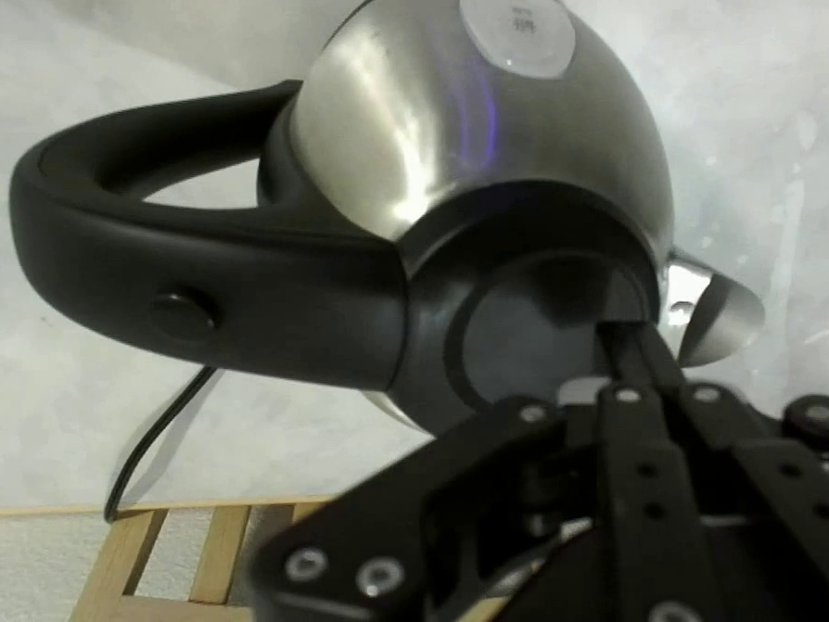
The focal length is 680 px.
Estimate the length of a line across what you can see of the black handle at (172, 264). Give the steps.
True size ≈ 8.7 cm
Edge pixels: (36, 289), (362, 230)
Size in pixels = √((362 - 36)² + (289 - 230)²) = 331 px
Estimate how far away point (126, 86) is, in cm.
35.0
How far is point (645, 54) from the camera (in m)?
0.370
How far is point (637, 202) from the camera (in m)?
0.190
